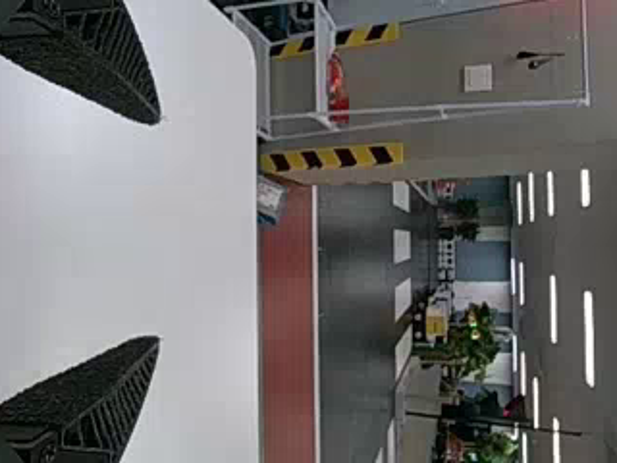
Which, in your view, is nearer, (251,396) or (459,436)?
(251,396)

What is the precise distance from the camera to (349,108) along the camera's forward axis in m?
2.19

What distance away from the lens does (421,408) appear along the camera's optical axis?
7.59 meters

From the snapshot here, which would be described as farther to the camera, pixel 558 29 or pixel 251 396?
pixel 558 29

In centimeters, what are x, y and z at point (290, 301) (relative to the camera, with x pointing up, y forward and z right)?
(-45.7, 272.9, -11.5)

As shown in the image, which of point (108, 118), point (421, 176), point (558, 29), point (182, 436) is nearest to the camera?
point (108, 118)

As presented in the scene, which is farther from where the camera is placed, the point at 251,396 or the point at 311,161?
the point at 311,161

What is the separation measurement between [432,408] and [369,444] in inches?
154.19

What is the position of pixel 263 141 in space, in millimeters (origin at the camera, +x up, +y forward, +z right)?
(503, 2352, -250)

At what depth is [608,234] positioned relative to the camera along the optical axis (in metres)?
4.77

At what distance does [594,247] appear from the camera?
5.25 meters

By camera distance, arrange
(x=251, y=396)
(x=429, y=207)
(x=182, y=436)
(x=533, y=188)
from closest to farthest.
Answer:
(x=182, y=436), (x=251, y=396), (x=533, y=188), (x=429, y=207)

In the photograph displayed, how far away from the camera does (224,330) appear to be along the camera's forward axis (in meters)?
0.53

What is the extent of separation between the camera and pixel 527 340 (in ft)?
27.02

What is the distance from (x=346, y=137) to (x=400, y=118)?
0.974 feet

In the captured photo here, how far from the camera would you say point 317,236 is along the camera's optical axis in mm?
3238

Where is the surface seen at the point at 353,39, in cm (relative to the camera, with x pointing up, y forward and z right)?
(102.3, 220.3, 24.3)

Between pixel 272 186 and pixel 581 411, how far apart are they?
625.7cm

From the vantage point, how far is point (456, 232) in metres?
9.74

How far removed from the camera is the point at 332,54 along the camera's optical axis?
6.663ft

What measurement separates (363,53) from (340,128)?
438 mm

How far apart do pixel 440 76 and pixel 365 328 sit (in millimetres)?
3243

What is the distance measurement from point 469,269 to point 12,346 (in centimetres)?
1007.0
